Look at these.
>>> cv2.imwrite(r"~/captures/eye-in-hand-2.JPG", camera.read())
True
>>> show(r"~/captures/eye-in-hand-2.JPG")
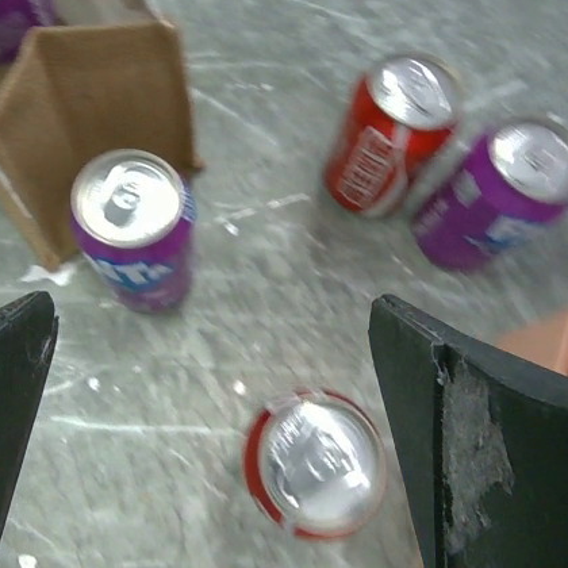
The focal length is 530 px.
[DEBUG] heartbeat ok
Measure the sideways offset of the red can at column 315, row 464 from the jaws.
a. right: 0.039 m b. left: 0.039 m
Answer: a
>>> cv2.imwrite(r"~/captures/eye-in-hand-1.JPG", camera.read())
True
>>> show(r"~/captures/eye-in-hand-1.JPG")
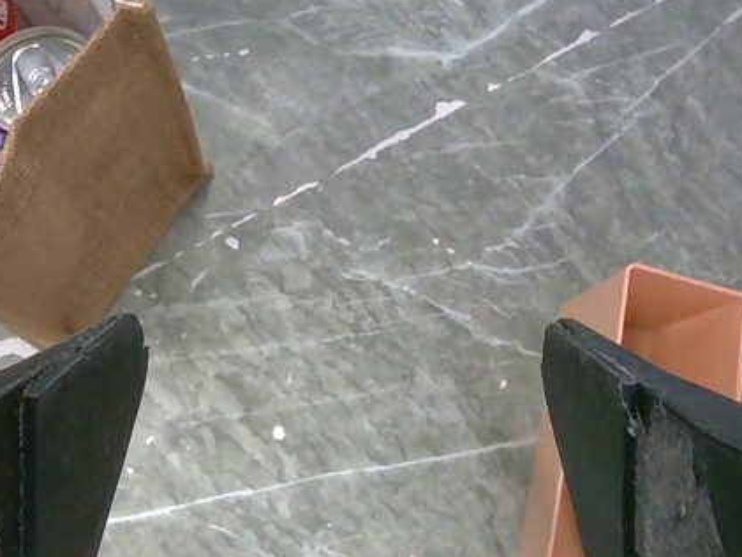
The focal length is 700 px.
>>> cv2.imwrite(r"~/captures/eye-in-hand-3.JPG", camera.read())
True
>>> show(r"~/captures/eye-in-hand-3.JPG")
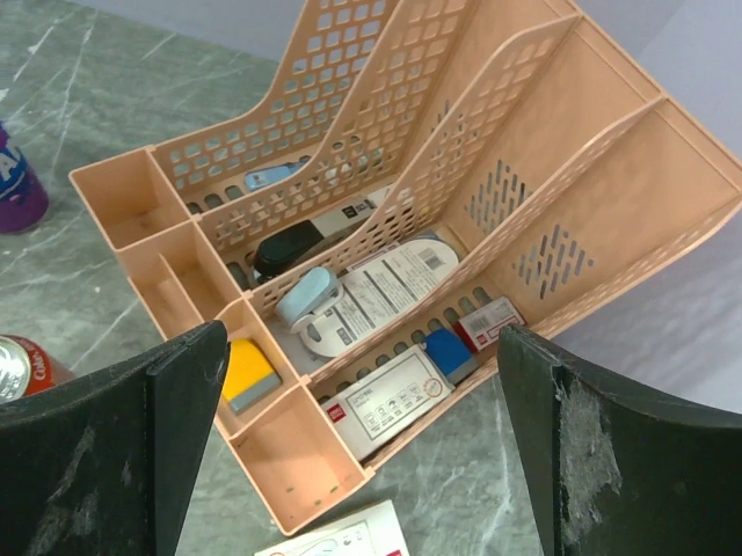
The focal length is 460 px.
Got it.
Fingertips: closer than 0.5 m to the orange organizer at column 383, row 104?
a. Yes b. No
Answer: a
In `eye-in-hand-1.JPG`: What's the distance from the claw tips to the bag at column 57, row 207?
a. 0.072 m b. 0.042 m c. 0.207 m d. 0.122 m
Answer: c
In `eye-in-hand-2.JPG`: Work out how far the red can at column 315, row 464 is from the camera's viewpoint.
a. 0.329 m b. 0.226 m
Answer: b
